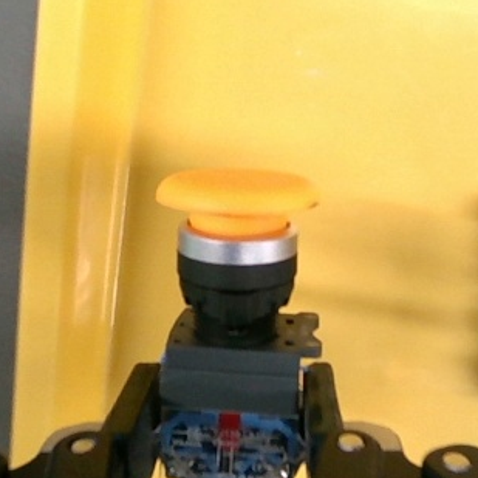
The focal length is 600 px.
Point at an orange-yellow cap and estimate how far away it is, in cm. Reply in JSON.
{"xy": [231, 203], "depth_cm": 13.9}
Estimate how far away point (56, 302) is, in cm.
20.1
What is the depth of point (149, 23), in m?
0.204
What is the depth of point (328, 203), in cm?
21.3
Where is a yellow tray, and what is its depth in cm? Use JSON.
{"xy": [416, 28], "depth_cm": 19.6}
